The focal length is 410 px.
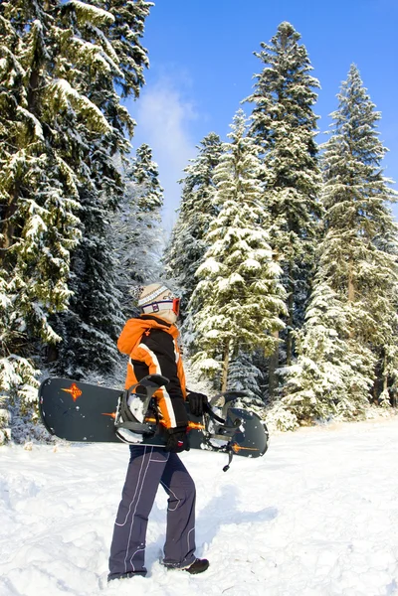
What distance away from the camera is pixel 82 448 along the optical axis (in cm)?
882

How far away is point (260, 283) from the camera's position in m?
15.7

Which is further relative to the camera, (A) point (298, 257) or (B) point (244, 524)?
(A) point (298, 257)

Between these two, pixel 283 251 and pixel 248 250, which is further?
pixel 283 251

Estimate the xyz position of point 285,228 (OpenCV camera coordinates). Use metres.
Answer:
(4.13, -3.32, 19.81)

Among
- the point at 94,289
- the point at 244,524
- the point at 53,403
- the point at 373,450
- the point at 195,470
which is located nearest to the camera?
the point at 53,403

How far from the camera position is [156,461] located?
3139mm

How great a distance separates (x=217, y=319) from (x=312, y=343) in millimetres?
4230

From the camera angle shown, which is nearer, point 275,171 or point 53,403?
point 53,403

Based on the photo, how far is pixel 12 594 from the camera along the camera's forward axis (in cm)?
257

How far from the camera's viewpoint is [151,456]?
313 centimetres

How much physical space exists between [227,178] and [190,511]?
50.5ft

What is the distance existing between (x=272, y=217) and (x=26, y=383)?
14803 millimetres

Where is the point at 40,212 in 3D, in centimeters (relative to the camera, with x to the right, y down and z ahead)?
(-319, -173, 829)

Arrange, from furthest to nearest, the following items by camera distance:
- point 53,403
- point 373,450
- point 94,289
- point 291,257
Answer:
point 291,257
point 94,289
point 373,450
point 53,403

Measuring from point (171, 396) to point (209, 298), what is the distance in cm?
1319

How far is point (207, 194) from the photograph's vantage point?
25.8 m

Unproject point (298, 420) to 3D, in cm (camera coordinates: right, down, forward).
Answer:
(397, 493, 1655)

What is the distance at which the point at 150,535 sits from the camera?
3.75 meters

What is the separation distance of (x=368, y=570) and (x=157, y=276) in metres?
20.7

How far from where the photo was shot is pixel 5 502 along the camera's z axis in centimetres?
471

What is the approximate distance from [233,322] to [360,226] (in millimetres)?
9390

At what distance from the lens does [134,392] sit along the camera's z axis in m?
3.26
